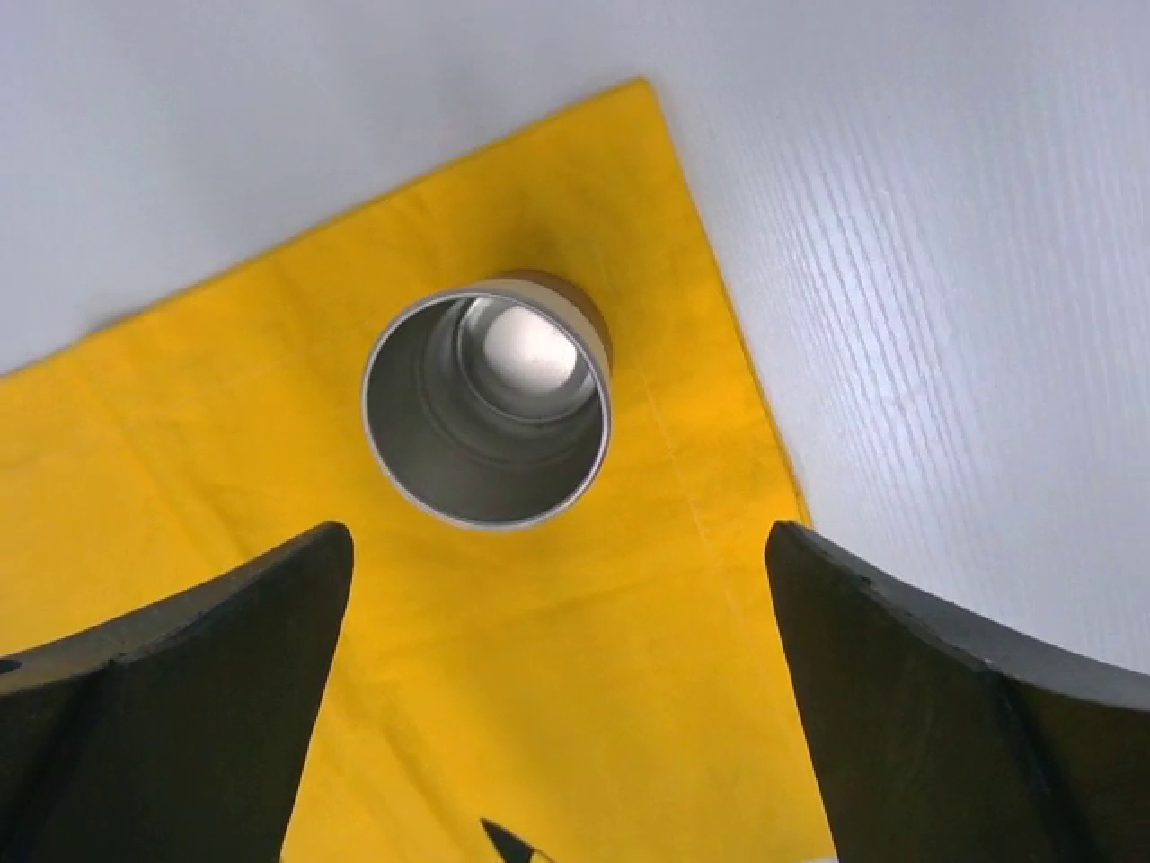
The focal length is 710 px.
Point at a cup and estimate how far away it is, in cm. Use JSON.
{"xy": [484, 407], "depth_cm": 30.1}
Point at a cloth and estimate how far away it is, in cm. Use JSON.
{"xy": [360, 702], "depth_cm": 36.7}
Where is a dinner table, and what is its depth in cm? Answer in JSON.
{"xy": [935, 270], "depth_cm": 26.0}
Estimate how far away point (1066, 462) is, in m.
0.279
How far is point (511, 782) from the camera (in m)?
0.374
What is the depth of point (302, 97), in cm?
26.5
